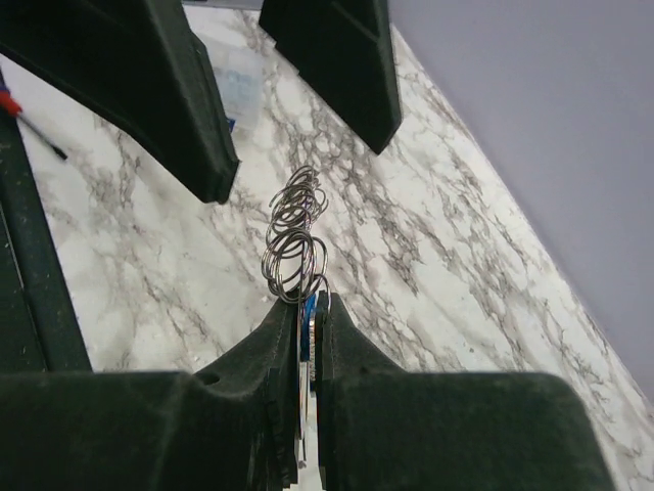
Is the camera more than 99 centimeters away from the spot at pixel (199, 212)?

no

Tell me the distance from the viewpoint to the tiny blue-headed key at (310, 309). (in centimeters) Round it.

The depth of the tiny blue-headed key at (310, 309) is 12 centimeters.

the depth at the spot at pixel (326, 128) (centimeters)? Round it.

The photo places the spot at pixel (326, 128) at a depth of 62 centimeters.

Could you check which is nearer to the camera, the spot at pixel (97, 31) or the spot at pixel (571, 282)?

Between the spot at pixel (97, 31) and the spot at pixel (571, 282), the lens is nearest to the spot at pixel (97, 31).

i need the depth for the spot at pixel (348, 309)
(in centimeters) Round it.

From the viewpoint of this photo, the spot at pixel (348, 309) is 49 centimeters away.

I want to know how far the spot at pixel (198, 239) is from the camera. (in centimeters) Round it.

The estimated depth of the spot at pixel (198, 239) from the camera is 45 centimeters.

